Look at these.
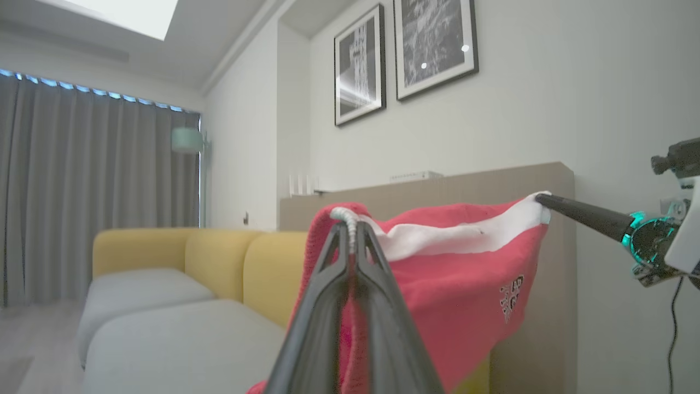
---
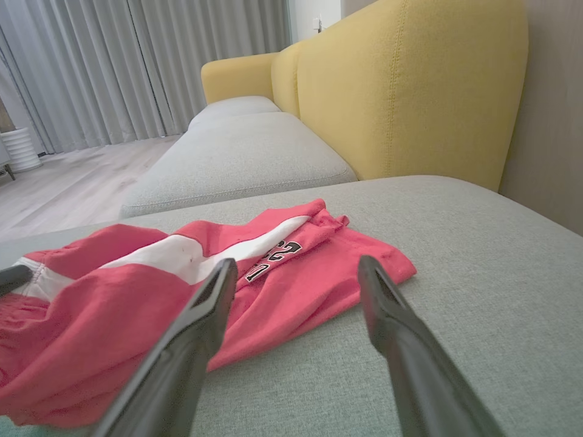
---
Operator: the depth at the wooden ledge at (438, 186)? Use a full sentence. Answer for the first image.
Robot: As far as I can tell, the wooden ledge at (438, 186) is 0.96 m from the camera.
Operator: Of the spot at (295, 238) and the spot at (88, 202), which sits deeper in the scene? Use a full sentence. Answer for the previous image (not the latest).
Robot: Of the two, the spot at (295, 238) and the spot at (88, 202), the farther is the spot at (88, 202).
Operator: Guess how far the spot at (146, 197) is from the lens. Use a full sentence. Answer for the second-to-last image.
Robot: The spot at (146, 197) has a depth from the camera of 2.85 m.
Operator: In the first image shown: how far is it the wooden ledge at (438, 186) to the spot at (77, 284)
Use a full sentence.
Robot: From the wooden ledge at (438, 186) to the spot at (77, 284) it is 3.33 m.
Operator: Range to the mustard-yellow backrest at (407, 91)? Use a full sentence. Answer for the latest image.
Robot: The distance between the lens and the mustard-yellow backrest at (407, 91) is 0.59 m.
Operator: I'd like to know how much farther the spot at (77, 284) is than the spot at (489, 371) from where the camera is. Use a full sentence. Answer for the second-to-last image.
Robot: The extra depth of the spot at (77, 284) over the spot at (489, 371) is 1.61 m.
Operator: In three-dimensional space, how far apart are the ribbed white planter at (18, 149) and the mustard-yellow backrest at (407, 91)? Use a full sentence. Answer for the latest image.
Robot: A straight line from the ribbed white planter at (18, 149) to the mustard-yellow backrest at (407, 91) would be 3.45 m long.
